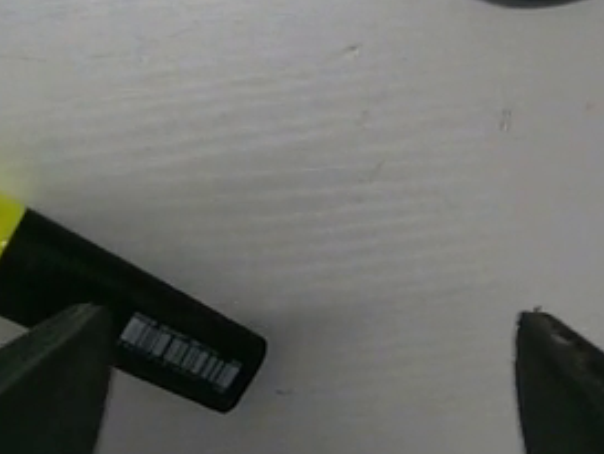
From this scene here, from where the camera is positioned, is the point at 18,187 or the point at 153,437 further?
the point at 153,437

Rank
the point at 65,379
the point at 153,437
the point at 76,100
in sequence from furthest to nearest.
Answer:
the point at 153,437
the point at 76,100
the point at 65,379

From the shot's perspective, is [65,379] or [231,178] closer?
[65,379]

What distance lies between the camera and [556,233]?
0.830 feet

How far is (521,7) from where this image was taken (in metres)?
0.237

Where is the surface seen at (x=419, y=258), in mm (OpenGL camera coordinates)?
(34, -9, -247)

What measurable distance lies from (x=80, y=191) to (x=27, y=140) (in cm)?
1.8

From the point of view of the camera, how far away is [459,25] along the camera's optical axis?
0.235 meters

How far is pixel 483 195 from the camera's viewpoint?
0.809 feet

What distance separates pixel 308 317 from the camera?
0.805 feet

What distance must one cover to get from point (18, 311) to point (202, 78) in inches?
2.94

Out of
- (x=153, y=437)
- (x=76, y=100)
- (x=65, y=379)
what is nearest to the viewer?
(x=65, y=379)

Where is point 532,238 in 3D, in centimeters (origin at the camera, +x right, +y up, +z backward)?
(6.8, -0.3, -25.2)

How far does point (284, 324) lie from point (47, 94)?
0.088 m

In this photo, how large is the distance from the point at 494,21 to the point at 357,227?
0.223 ft

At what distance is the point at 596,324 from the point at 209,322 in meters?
0.119

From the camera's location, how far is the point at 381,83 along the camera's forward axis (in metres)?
0.235

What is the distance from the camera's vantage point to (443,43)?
0.772ft

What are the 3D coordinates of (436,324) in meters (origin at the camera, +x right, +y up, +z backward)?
(0.040, -0.028, -0.253)

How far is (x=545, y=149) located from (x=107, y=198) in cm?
12.3

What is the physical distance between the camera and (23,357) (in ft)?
0.391

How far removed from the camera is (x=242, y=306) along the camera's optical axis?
0.792 ft
